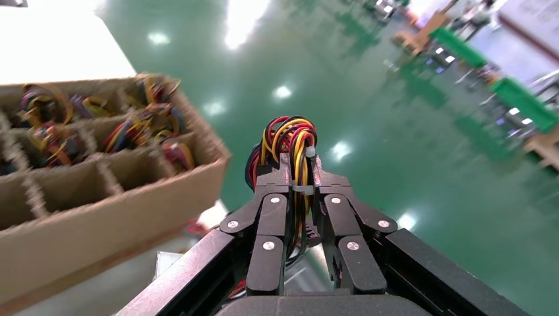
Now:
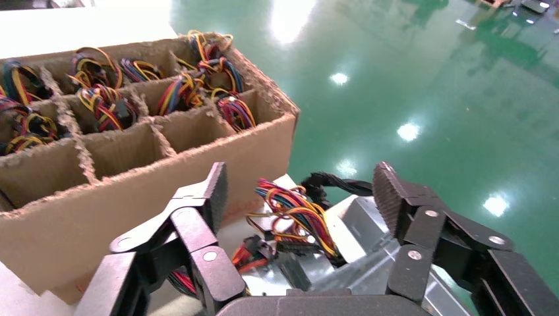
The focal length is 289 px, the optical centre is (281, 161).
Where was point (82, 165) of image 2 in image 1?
[30, 201]
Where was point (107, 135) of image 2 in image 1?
[56, 170]
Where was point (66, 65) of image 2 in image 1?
[14, 96]
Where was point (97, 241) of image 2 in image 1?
[39, 271]
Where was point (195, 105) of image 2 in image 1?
[139, 145]
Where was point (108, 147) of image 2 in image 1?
[56, 181]
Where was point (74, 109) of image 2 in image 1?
[21, 141]
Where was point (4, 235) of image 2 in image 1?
out of view
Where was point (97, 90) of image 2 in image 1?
[48, 130]
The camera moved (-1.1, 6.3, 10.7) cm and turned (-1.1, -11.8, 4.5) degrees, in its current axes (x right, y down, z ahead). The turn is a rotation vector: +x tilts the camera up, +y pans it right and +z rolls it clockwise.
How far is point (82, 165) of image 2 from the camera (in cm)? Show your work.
Same point in image 1: (30, 201)
Lens distortion: small
With the camera's turn undone = (30, 201) rotated by (1.1, 11.8, -4.5) degrees = (123, 205)
Shift in x = 123 - 82 = 41 px
Pixels from centre = 123 - 281 = -158 px
Depth = (focal length * move right - pixels from centre * move ahead) / shift = (289 * (-1.1) - (-158) * 10.7) / 41 = (-317.9 - (-1690.6)) / 41 = 1372.7 / 41 = 33.5 cm
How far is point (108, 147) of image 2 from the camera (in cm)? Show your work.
Same point in image 1: (56, 181)
Lens distortion: small
With the camera's turn undone = (56, 181) rotated by (1.1, 11.8, -4.5) degrees = (141, 187)
Shift in y = 187 - 147 = 40 px
Pixels from centre = 187 - 161 = 26 px
Depth = (focal length * move down - pixels from centre * move ahead) / shift = (289 * 6.3 - 26 * 10.7) / 40 = (1820.7 - 278.2) / 40 = 1542.5 / 40 = 38.6 cm
